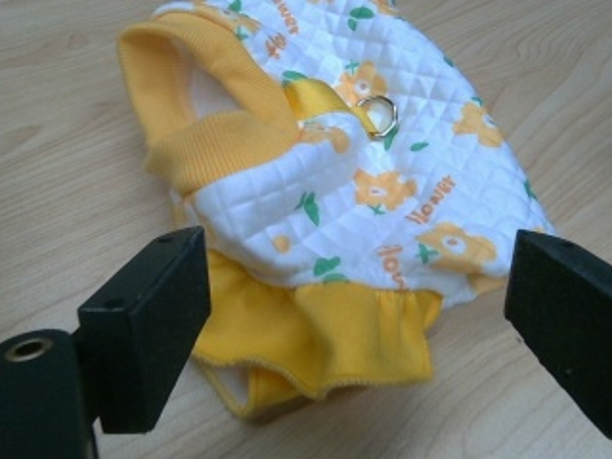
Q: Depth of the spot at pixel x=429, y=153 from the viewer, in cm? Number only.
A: 18.1
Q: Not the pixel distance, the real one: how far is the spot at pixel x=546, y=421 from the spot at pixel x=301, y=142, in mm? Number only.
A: 139
